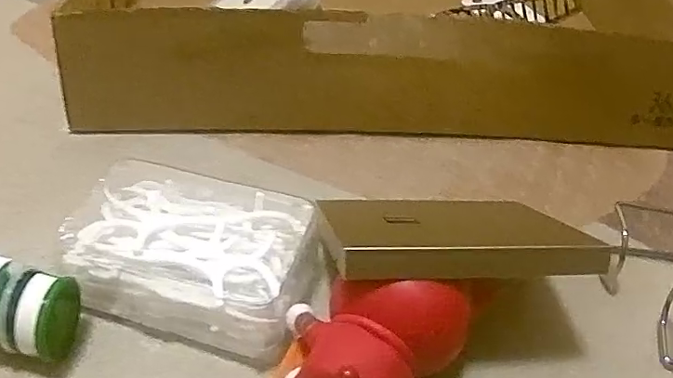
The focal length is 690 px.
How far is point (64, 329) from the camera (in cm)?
21.8
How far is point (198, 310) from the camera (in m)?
0.22
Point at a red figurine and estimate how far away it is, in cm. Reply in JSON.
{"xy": [350, 371], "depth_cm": 18.9}
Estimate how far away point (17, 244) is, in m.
0.26
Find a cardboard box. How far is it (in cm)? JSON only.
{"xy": [629, 72], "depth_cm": 30.1}
